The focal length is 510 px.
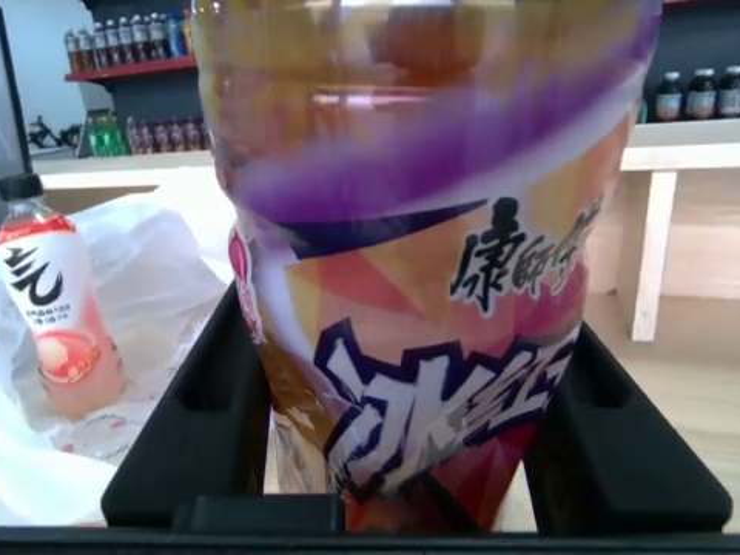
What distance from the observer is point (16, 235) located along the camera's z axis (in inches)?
14.31

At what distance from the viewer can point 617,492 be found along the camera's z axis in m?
0.067

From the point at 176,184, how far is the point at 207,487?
40.2 centimetres

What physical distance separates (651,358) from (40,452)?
1.546ft

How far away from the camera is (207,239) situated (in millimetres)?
431

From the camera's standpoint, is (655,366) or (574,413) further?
(655,366)

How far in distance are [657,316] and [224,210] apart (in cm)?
40.9

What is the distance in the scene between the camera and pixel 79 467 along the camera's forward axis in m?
0.324

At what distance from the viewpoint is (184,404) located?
0.079m

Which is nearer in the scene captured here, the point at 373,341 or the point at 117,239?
the point at 373,341

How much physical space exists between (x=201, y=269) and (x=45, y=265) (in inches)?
5.83

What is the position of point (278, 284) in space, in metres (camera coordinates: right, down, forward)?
(-0.013, 0.001, 0.070)

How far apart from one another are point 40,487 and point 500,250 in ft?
1.156

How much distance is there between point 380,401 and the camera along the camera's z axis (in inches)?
2.90

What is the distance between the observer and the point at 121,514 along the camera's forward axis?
0.205 ft

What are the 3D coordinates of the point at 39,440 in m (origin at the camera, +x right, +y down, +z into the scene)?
(-0.237, 0.116, 0.349)

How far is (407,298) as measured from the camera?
2.57 inches

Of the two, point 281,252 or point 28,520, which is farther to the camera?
point 28,520

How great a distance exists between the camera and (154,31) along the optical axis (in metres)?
1.727

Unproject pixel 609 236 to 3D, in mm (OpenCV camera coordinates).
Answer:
(240, -41, 518)

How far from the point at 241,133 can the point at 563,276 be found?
0.047 m

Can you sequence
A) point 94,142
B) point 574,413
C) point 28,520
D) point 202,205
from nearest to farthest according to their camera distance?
point 574,413 → point 28,520 → point 202,205 → point 94,142

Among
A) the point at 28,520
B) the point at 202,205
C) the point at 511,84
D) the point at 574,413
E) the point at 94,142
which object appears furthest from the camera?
the point at 94,142
